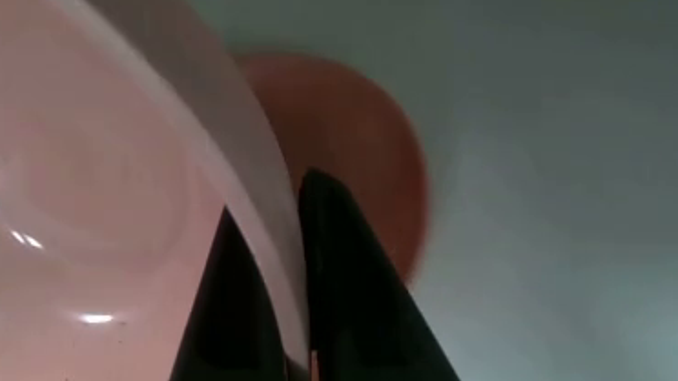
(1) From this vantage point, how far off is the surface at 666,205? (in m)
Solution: Estimated at 0.192 m.
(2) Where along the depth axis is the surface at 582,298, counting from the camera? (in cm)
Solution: Maybe 18.3 cm.
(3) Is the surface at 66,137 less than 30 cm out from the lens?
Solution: Yes.
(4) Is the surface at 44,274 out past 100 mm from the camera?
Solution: Yes.
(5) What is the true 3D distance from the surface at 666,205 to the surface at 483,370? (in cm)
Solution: They're about 7.4 cm apart.
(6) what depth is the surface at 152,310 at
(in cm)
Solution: About 14.3 cm.
